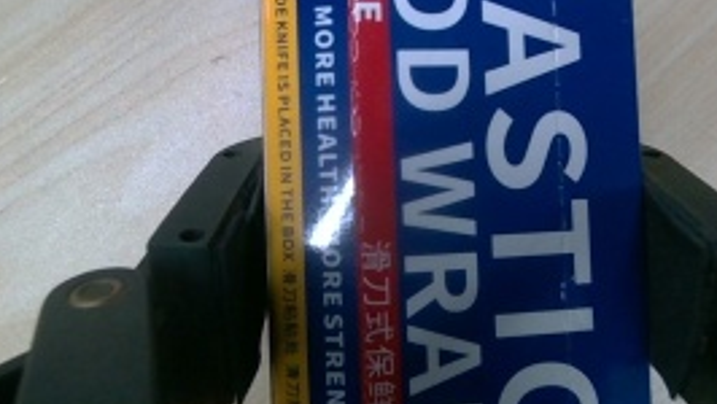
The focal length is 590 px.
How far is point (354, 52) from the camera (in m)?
0.067
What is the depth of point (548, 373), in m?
0.068
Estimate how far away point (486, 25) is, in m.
0.068
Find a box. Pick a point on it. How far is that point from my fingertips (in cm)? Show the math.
Where the fingertips would meet: pixel (430, 181), depth ≈ 11.4 cm
Box: pixel (454, 179), depth ≈ 6.7 cm
Forward = object depth − fingertip depth = 6.7 − 11.4 = -4.7 cm
Right of the fingertips ≈ -0.1 cm
Down from the fingertips ≈ -0.3 cm
Distance = √(forward² + right² + down²) = √((-4.7)² + (-0.1)² + (-0.3)²) = 4.7 cm
